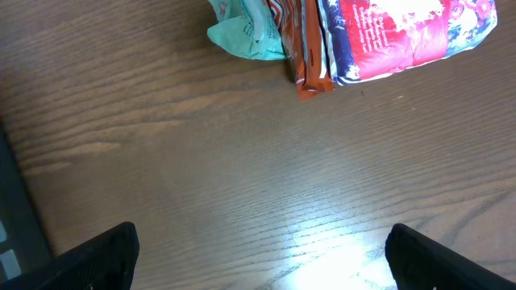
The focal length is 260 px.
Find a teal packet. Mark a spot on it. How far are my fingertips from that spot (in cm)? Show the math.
Where the fingertips would meet: pixel (256, 237), depth ≈ 9.5 cm
Teal packet: pixel (244, 33), depth ≈ 22.4 cm
Ahead = object depth - fingertip depth = 22.4 - 9.5 = 12.9 cm
Right of the fingertips ≈ -1.2 cm
Down from the fingertips ≈ -13.0 cm
Total distance = sqrt(ahead^2 + right^2 + down^2) = sqrt(12.9^2 + (-1.2)^2 + (-13.0)^2) = 18.4 cm
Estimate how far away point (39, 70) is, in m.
0.28
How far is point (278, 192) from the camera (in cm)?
27.3
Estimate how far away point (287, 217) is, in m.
0.27
